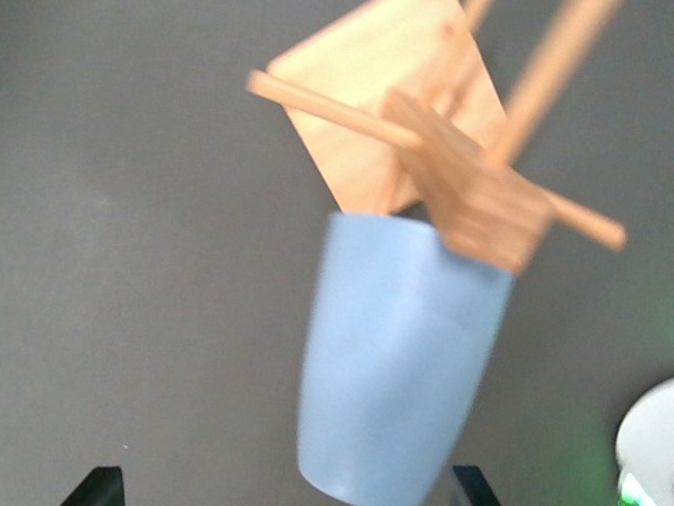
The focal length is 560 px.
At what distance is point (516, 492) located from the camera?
0.632 meters

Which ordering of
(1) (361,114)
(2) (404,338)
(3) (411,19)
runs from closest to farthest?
1. (2) (404,338)
2. (1) (361,114)
3. (3) (411,19)

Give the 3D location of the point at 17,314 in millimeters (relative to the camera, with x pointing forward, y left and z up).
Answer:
(557, 331, -63)

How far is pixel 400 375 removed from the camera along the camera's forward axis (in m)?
0.199

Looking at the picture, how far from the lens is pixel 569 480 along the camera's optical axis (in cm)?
62.6

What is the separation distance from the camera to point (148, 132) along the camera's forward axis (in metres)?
0.495

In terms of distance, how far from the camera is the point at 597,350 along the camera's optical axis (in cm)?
56.9

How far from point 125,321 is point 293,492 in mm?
280

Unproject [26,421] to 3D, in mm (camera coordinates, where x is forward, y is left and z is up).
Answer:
(603, 353, -192)

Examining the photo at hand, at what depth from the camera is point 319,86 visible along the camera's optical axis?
473mm

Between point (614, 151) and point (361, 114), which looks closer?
point (361, 114)

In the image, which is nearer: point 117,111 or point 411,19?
point 411,19

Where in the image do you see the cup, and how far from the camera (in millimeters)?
(397, 361), 199 millimeters

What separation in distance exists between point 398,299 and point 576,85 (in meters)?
0.371

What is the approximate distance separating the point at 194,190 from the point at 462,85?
0.251 m

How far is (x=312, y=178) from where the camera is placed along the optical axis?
1.673 ft

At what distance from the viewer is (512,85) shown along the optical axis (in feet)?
1.583

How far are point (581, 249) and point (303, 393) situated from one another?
0.395 meters
